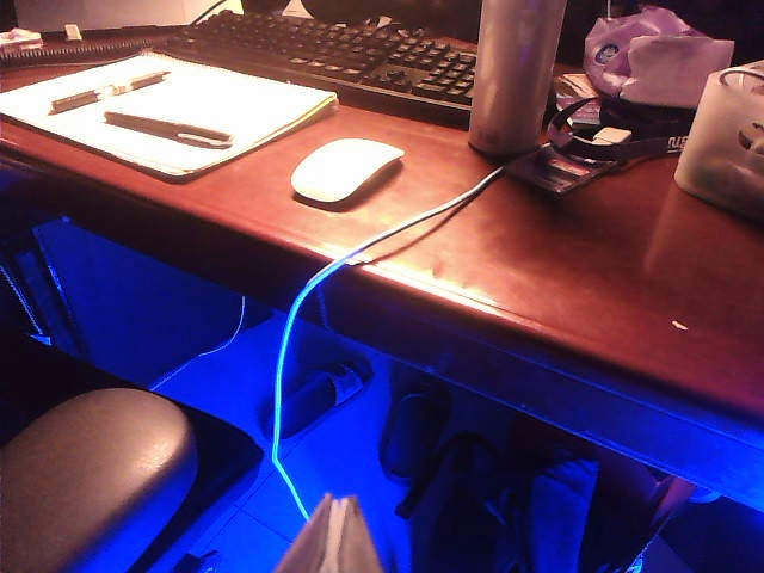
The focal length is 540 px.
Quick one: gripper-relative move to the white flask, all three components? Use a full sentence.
The gripper-frame move from the fingertips to the white flask is 0.107 m to the right, 0.043 m up and 0.415 m forward.
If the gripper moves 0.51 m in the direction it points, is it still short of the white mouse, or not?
nope
